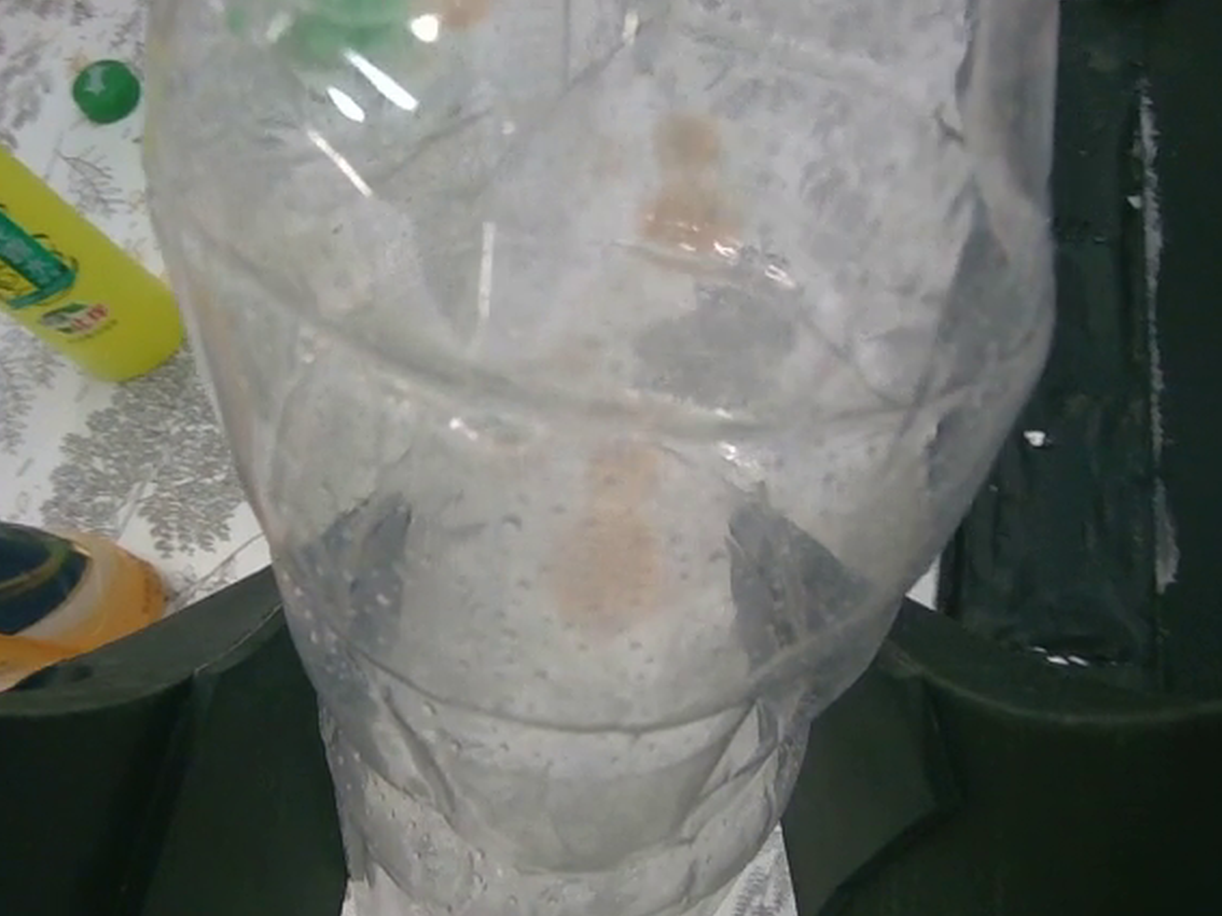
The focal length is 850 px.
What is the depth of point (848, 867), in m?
0.091
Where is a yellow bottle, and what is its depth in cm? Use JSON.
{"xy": [33, 251], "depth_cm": 27.9}
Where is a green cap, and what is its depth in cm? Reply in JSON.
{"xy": [104, 91], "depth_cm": 39.8}
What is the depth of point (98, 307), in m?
0.311
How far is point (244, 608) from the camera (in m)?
0.095
